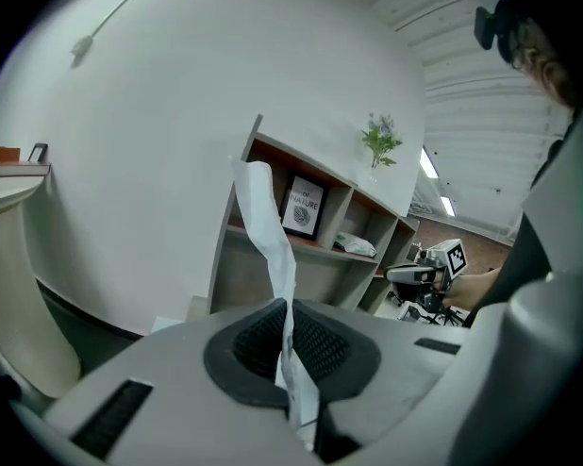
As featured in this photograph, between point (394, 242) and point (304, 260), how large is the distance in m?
0.572

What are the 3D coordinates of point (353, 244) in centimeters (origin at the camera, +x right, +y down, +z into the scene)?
(23.0, 4.4, 50.7)

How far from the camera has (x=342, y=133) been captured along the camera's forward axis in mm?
476

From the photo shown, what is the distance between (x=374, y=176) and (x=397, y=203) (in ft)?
0.879

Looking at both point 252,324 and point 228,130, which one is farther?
point 228,130

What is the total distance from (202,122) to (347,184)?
0.471 m

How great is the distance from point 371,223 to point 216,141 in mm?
715

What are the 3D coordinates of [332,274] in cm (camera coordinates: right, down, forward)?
(20.1, 20.7, 67.3)

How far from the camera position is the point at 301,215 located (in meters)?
0.478

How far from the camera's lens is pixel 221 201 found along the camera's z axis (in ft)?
1.324

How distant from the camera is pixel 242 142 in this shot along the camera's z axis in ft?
1.226

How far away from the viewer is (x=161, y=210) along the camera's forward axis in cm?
34.5

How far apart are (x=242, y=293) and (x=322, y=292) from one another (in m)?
0.388

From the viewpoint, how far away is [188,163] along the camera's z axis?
337 millimetres

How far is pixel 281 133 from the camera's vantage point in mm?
404

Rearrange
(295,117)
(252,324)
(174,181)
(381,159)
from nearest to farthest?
1. (252,324)
2. (174,181)
3. (295,117)
4. (381,159)

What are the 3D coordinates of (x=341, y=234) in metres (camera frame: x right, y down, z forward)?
(0.207, 0.006, 0.567)

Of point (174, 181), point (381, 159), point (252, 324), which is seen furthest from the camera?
point (381, 159)

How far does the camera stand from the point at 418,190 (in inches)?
122.63

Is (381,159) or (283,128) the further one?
(381,159)

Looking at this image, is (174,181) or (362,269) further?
(362,269)

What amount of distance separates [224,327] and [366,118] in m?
0.799

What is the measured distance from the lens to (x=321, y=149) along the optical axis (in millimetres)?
467
